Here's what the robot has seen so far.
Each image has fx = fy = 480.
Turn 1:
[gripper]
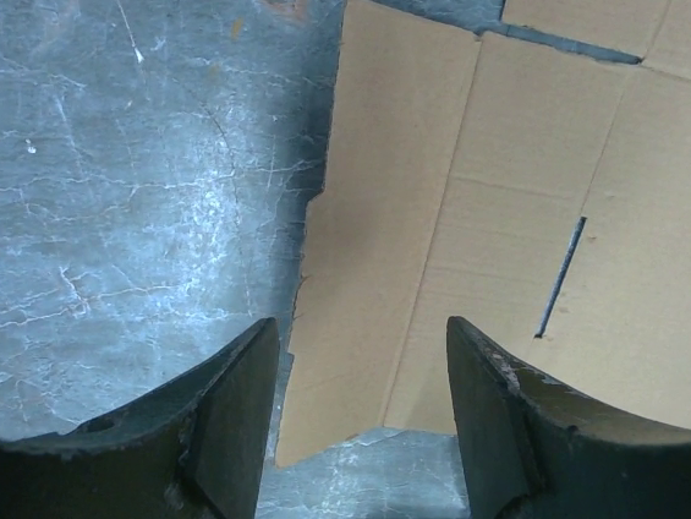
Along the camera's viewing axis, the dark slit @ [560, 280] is 20.8 cm out.
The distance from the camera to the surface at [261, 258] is 19.8 cm.
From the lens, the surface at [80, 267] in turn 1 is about 19.5 cm away.
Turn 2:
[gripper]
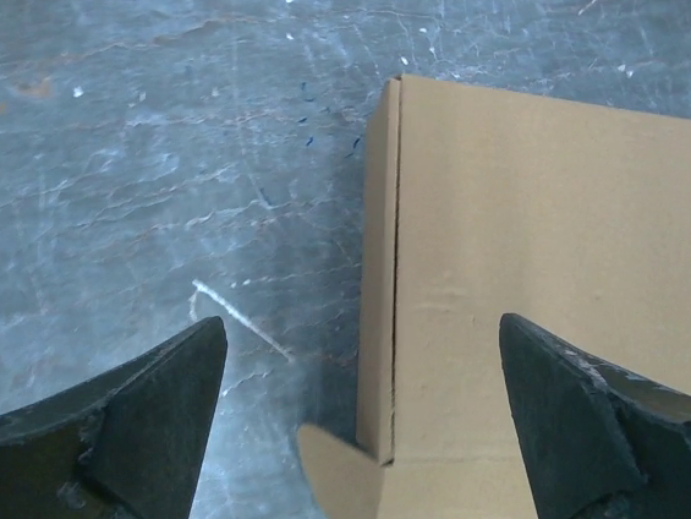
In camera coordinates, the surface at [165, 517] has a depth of 10.5 cm.
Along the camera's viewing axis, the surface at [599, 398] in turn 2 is 8.3 cm out.
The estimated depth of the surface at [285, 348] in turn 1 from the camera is 21.2 cm.
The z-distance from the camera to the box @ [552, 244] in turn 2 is 23.1 cm.
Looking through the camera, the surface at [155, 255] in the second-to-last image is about 19.5 cm away.
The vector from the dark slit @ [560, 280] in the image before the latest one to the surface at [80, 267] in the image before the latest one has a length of 20.3 cm.
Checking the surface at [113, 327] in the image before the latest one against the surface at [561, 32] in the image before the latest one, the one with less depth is the surface at [561, 32] in the image before the latest one.
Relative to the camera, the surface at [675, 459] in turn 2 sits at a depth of 6.2 cm.
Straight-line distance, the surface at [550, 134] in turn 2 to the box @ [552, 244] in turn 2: 5.8 cm.
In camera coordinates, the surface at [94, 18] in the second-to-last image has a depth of 16.4 cm.
